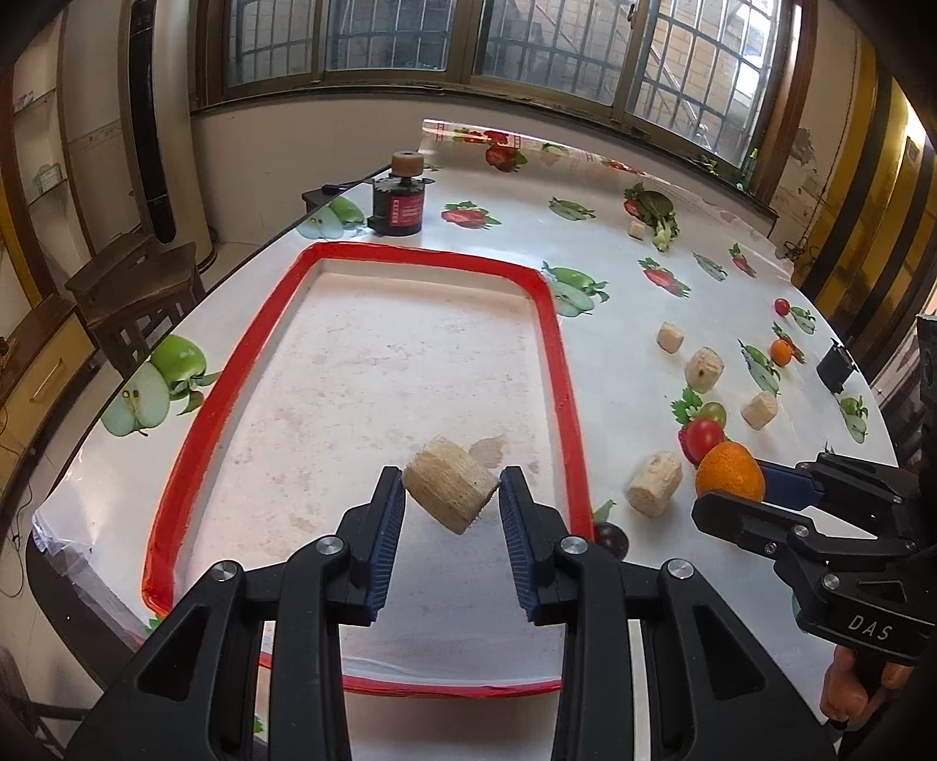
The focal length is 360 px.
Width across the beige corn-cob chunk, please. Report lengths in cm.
3 centimetres

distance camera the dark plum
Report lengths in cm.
16 centimetres

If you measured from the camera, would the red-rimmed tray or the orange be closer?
the orange

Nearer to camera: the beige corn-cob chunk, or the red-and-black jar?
the beige corn-cob chunk

